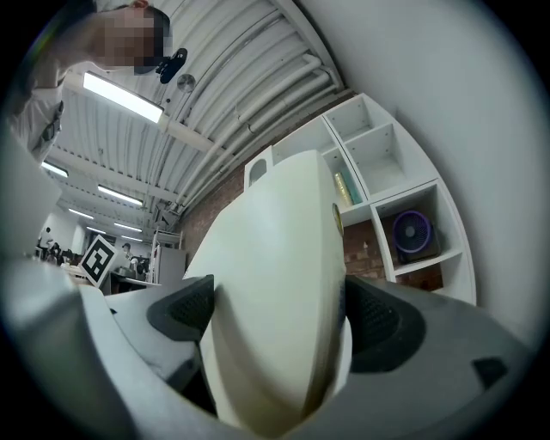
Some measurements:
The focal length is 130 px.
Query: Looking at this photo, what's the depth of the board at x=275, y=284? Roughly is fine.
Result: Approx. 6 centimetres.
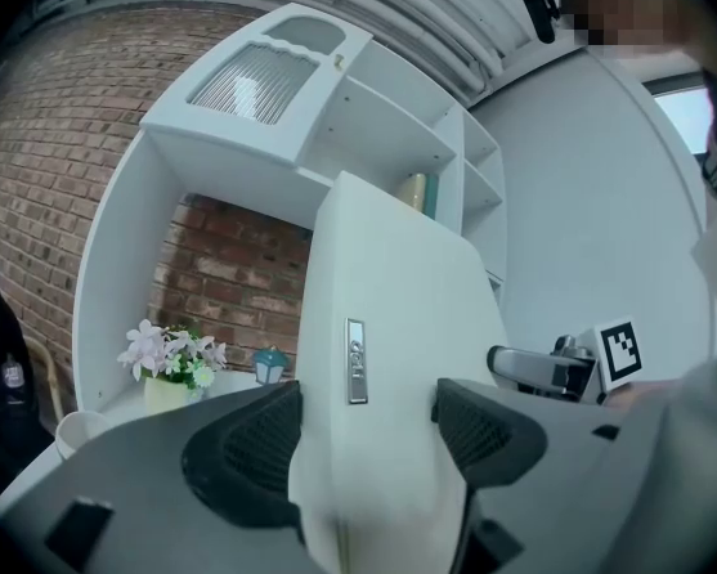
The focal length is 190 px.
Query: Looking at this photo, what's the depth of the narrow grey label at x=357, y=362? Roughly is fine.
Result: Approx. 8 centimetres.
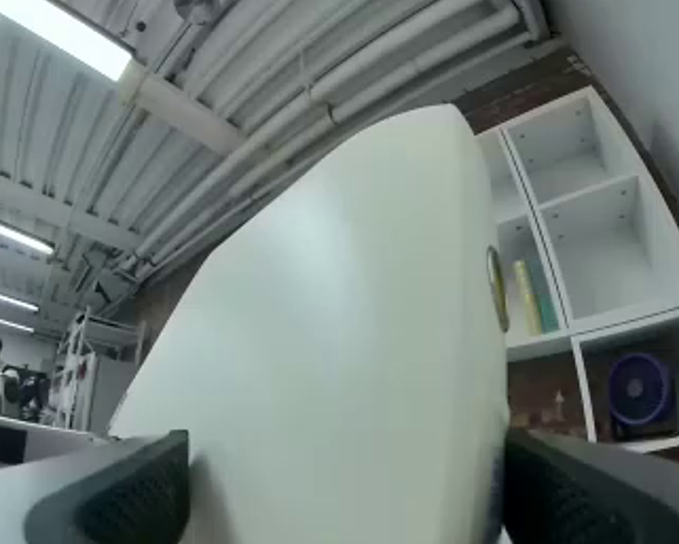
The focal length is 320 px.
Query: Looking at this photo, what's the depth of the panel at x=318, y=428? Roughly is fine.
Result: Approx. 7 centimetres.
